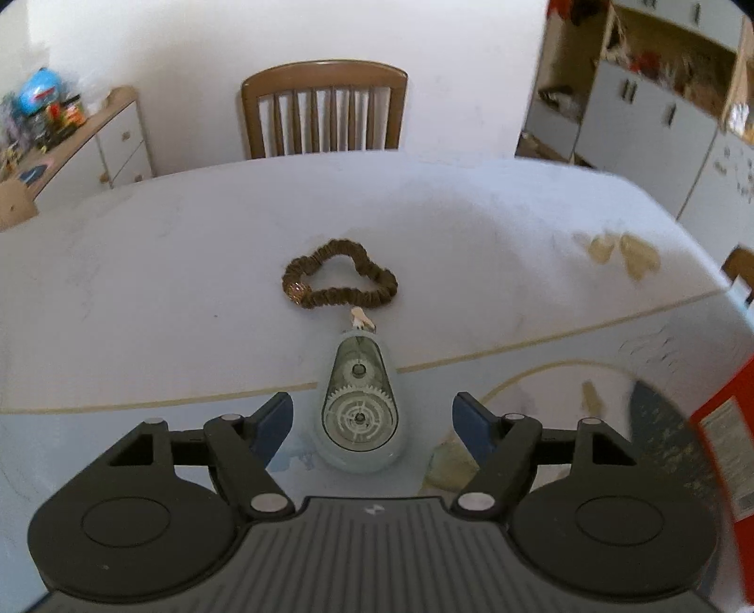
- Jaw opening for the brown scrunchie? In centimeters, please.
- 7.7 centimeters
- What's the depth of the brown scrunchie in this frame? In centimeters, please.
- 23.6 centimeters
